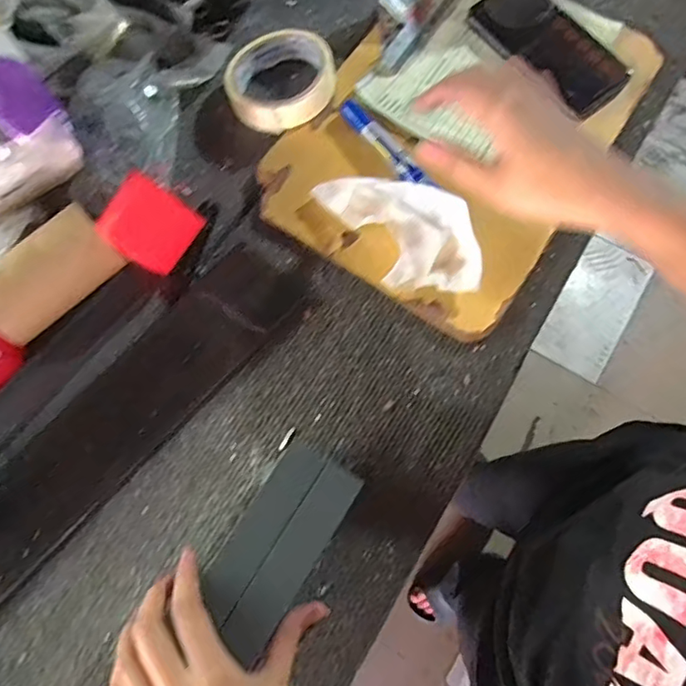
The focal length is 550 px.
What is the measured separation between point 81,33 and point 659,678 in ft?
1.924

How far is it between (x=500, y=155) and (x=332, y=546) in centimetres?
28.8

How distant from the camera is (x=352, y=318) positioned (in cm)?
43.9

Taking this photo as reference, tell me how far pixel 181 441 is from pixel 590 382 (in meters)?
1.187

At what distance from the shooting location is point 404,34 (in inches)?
19.46

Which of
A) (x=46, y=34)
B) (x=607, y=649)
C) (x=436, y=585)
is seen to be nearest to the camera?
(x=607, y=649)

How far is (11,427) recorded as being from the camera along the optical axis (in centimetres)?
41.4

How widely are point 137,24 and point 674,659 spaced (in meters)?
0.586

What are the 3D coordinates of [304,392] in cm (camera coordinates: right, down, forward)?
(-2.9, 3.8, 42.5)

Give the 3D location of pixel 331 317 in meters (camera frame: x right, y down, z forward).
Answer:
(-0.009, -0.021, 0.440)

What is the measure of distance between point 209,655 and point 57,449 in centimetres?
18.5

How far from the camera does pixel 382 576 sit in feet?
1.278

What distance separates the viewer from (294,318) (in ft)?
1.446

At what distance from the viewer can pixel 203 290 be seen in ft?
1.457

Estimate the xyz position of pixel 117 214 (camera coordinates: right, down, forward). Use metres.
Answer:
(-0.159, -0.090, 0.387)

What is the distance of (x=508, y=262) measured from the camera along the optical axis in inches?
16.81

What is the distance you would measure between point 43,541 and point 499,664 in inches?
14.24

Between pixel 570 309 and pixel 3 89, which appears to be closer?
pixel 3 89

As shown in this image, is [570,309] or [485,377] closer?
[485,377]

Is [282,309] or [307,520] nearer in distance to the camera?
[307,520]

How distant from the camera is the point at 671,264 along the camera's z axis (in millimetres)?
335

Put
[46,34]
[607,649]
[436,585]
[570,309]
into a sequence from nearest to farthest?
[607,649]
[46,34]
[436,585]
[570,309]

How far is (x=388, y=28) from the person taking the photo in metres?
0.506
